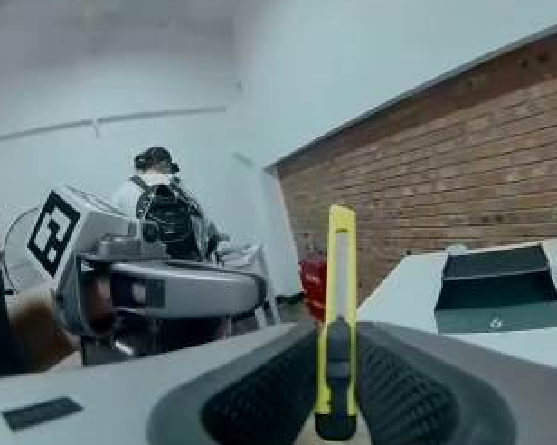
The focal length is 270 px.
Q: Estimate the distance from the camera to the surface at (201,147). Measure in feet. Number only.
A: 7.7
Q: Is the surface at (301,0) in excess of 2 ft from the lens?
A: Yes
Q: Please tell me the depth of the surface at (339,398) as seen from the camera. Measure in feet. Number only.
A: 0.3
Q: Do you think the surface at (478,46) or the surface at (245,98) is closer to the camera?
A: surface at (478,46)
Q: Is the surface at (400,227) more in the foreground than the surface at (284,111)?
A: Yes
